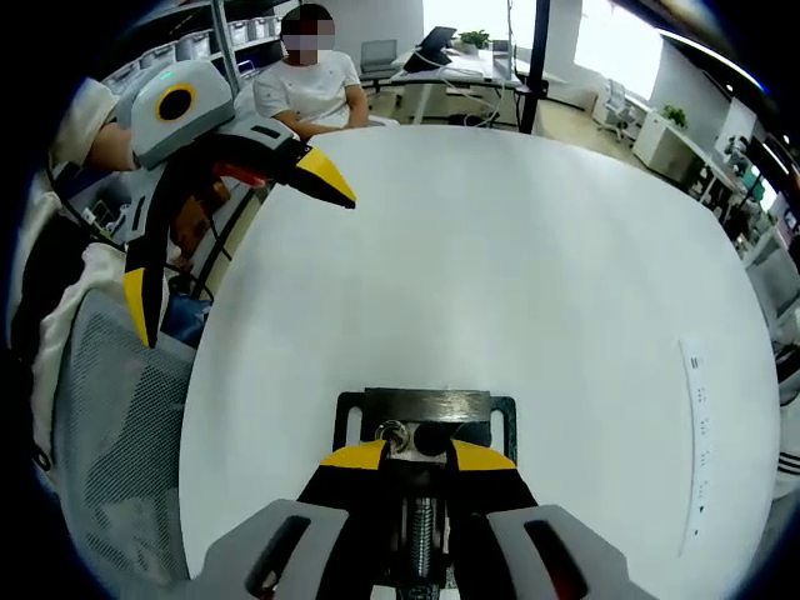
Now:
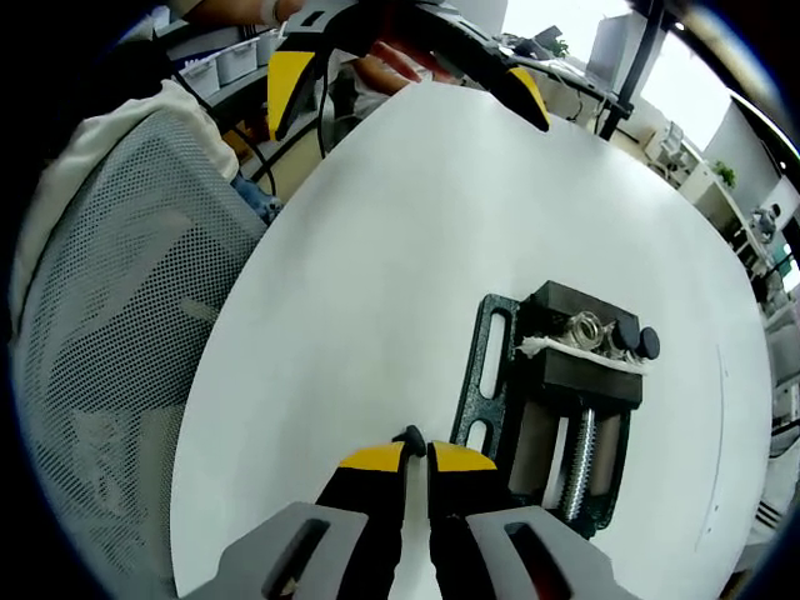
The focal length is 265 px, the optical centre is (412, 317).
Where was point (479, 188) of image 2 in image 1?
[349, 272]
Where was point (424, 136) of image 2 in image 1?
[306, 220]
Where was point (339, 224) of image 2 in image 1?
[239, 347]
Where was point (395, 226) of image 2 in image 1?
[276, 341]
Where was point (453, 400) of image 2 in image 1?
hidden
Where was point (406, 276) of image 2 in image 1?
[287, 389]
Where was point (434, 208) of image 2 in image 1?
[306, 312]
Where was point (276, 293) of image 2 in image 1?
[211, 412]
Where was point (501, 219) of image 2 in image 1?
[367, 304]
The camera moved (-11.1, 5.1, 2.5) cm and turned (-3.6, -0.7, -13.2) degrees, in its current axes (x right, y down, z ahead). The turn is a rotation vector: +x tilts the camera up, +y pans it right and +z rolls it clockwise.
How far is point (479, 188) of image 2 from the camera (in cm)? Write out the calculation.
Match in image 1: (349, 272)
Lens distortion: too large to triangulate
Depth by eye ≈ 22.8 cm
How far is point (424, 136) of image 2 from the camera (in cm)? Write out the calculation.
Match in image 1: (306, 220)
Lens distortion: too large to triangulate
Depth by eye ≈ 26.6 cm
